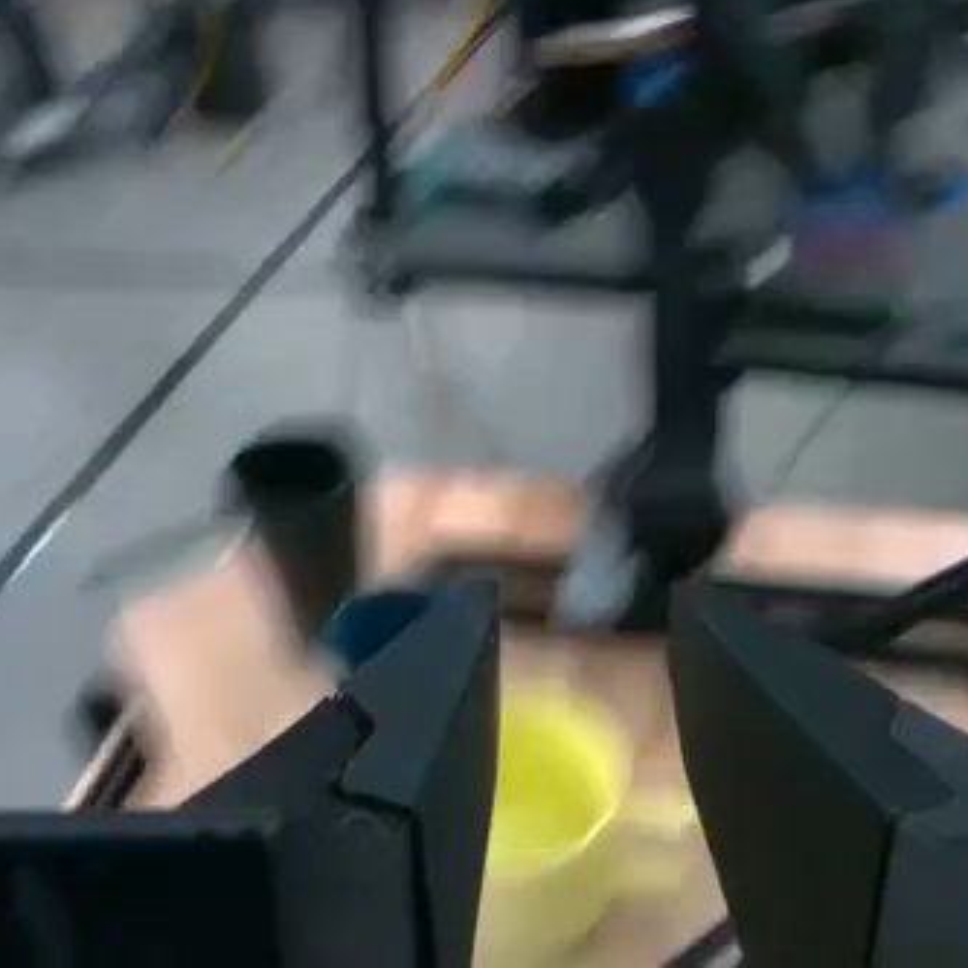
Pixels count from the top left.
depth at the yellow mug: 37.2 cm
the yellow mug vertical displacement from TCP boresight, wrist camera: down by 21.6 cm
